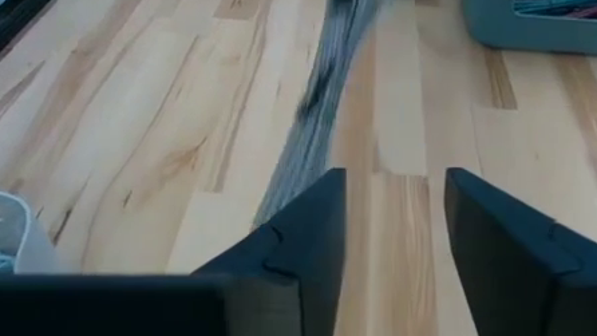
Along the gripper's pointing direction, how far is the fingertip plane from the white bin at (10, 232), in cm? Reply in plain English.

To be level with the white bin at (10, 232), the gripper must still advance 11.0 cm.

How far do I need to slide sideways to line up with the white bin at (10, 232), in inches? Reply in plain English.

Centering the tool tip on the white bin at (10, 232) calls for a sideways translation of 8.3 in to the left.

